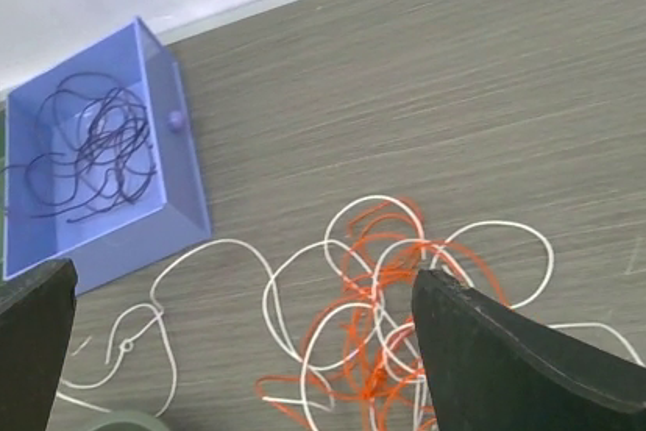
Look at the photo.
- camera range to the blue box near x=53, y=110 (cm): 66.2
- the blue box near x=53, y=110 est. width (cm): 18.1
